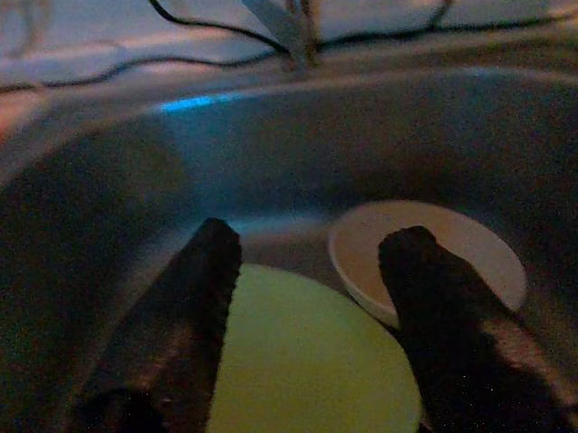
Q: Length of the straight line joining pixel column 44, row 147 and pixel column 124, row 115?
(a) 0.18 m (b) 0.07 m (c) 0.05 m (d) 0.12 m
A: (b) 0.07 m
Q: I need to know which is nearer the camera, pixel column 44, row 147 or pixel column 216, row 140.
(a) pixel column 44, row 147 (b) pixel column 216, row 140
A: (a) pixel column 44, row 147
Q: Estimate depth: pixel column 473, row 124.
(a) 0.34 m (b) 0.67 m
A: (a) 0.34 m
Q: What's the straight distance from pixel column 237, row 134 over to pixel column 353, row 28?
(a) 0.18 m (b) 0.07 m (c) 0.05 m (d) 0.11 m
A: (a) 0.18 m
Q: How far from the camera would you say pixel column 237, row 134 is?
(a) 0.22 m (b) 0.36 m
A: (b) 0.36 m
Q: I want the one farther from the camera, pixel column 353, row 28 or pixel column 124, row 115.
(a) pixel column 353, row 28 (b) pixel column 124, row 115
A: (a) pixel column 353, row 28
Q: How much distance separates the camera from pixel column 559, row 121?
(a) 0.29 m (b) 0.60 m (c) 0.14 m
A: (a) 0.29 m
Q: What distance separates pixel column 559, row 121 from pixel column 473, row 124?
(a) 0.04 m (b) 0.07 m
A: (b) 0.07 m
